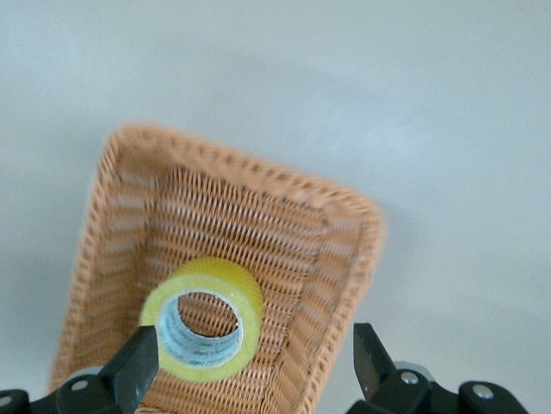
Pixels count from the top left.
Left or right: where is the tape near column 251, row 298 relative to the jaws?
The lateral correction needed for the tape near column 251, row 298 is to the left.

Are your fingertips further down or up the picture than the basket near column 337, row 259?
In the picture, the fingertips appear further down.

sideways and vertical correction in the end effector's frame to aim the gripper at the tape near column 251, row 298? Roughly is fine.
The in-plane displacement from the gripper axis to the tape near column 251, row 298 amounts to 1 cm left and 4 cm down.

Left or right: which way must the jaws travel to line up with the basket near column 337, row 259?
With respect to the fingers, the basket near column 337, row 259 is located on the right.

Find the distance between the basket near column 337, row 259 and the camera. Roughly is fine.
The camera sees the basket near column 337, row 259 at a depth of 29 cm.

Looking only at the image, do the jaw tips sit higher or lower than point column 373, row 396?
In the image, the jaw tips appear higher than point column 373, row 396.

